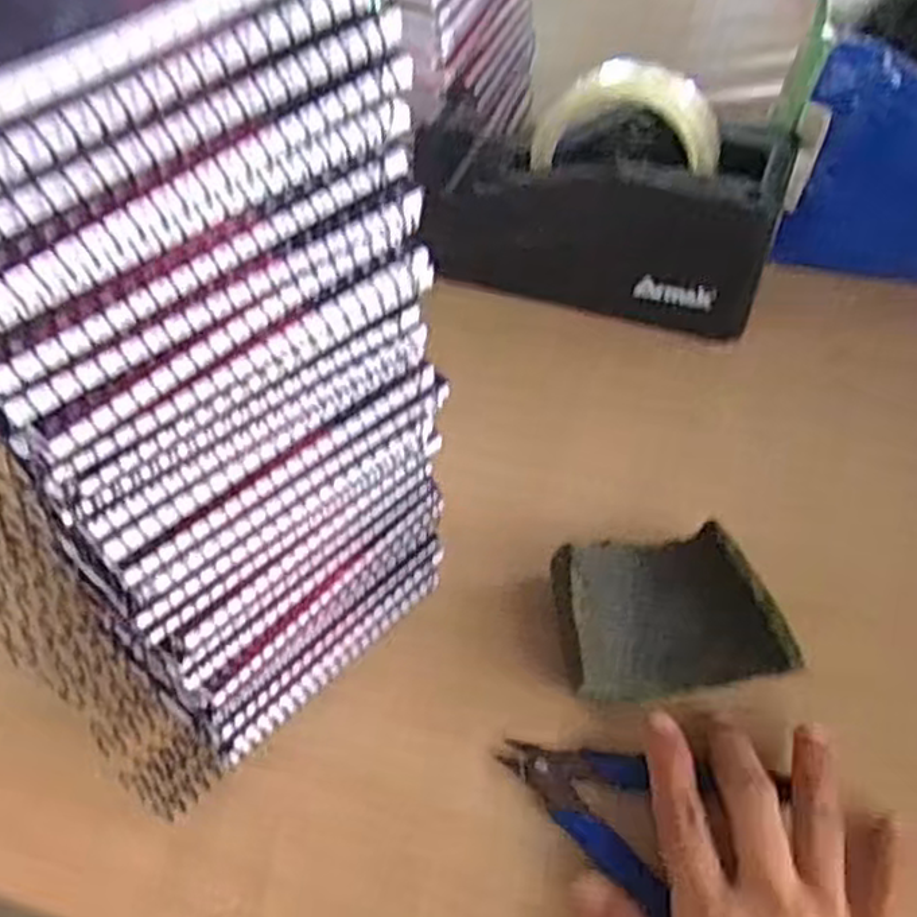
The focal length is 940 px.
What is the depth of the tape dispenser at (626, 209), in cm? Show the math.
Edge pixels: (415, 143), (777, 225)
Physical size ≈ 19.9 cm
Apparent size = √((777 - 415)² + (225 - 143)²) = 371 px
Distance = focal length × physical size / apparent size = 940 × 19.9 / 371 = 50.4 cm
